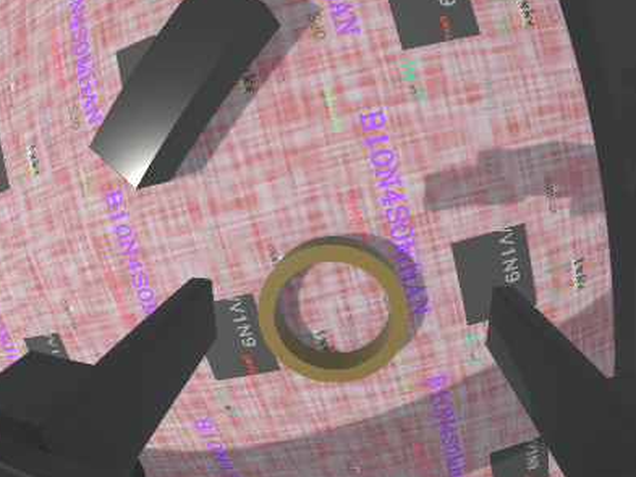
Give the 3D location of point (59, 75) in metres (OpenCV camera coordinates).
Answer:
(-0.207, -0.122, 0.270)

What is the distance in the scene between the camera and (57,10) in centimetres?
25.9

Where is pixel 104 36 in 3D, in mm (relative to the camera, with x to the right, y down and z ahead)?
(-163, -145, 261)

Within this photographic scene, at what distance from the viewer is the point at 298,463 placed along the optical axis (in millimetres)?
325

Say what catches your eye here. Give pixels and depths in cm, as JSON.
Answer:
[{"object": "block", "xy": [183, 80], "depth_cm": 21.5}]

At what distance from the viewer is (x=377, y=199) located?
10.56 inches

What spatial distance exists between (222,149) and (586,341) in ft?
1.010

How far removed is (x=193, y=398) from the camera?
319mm

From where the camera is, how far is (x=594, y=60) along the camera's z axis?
59.9 cm

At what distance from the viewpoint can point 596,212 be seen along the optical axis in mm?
254

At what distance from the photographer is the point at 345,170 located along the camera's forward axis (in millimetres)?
266

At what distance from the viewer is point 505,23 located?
232 mm

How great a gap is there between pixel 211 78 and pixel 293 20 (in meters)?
0.074
